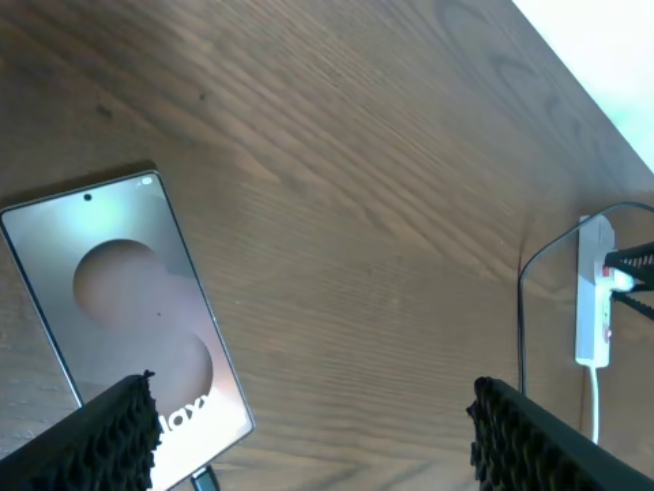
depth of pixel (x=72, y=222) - 8.3 inches
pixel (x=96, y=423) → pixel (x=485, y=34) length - 21.4 inches
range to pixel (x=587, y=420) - 23.4 inches
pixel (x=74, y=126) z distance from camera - 8.8 inches
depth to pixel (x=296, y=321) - 11.9 inches
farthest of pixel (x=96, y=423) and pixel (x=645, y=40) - Pixel (x=645, y=40)
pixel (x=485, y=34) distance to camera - 19.5 inches
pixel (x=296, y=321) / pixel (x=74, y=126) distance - 6.9 inches
